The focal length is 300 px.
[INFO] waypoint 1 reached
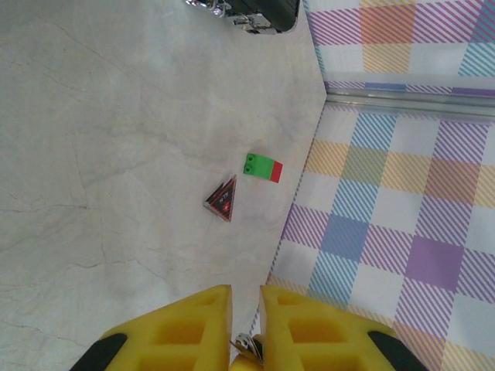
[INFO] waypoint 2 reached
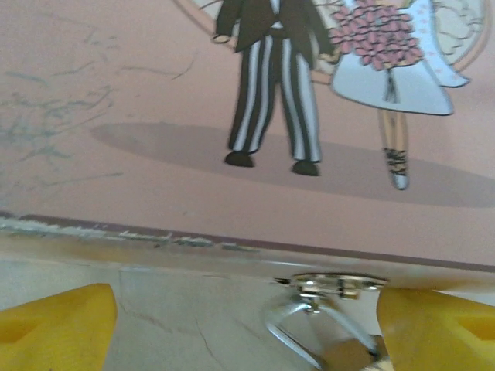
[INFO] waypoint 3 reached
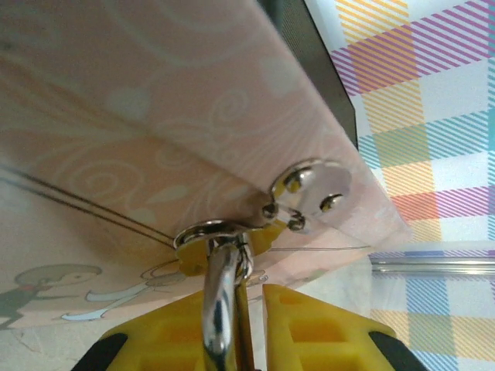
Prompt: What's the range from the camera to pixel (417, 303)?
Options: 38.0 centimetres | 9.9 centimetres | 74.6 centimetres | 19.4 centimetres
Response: 74.6 centimetres

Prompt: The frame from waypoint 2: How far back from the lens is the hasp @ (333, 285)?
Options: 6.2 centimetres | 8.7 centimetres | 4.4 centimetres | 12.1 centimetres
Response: 8.7 centimetres

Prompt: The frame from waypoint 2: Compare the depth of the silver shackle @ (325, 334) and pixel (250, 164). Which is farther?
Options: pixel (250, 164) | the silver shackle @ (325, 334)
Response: the silver shackle @ (325, 334)

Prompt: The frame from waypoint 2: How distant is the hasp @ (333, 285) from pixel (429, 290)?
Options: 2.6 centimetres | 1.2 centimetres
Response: 2.6 centimetres

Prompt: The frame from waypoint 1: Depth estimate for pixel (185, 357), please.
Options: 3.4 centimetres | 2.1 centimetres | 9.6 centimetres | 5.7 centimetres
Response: 5.7 centimetres

